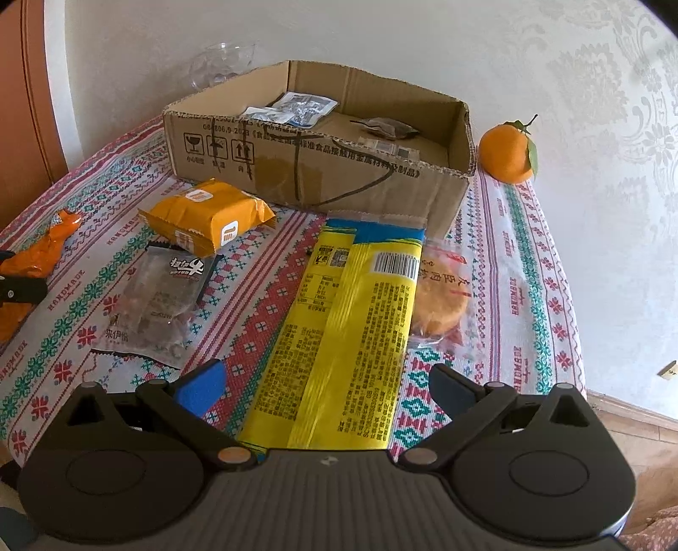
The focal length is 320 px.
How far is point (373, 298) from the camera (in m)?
0.16
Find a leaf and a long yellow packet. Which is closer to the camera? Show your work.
Leaf: at (530, 144), depth ≈ 31.2 cm
Long yellow packet: at (347, 406), depth ≈ 12.9 cm
Depths: 12.9 < 31.2
Closer: long yellow packet
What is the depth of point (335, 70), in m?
0.35
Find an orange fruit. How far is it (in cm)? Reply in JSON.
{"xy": [507, 154], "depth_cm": 32.6}
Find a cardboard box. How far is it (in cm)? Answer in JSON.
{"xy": [318, 167], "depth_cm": 20.6}
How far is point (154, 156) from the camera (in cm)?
28.8
